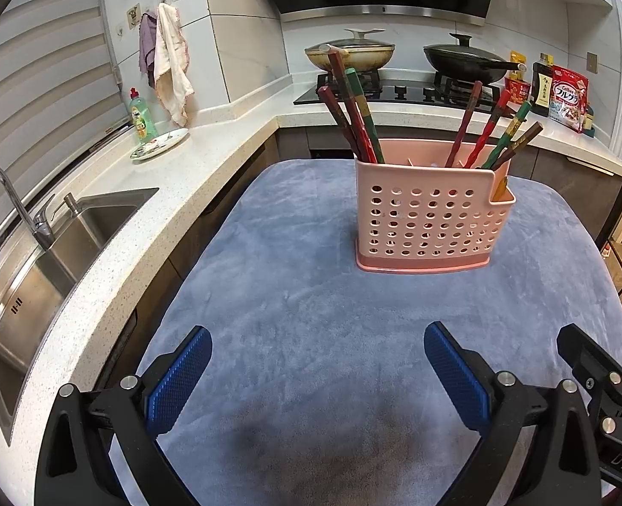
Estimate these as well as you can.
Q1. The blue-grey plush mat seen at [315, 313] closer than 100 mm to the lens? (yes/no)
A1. No.

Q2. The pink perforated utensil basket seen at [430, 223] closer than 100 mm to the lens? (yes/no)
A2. No.

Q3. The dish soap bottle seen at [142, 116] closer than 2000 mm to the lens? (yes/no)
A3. Yes.

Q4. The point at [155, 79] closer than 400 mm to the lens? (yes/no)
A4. No.

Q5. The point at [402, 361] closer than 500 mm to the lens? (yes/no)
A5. Yes.

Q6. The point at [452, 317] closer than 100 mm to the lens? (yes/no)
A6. No.

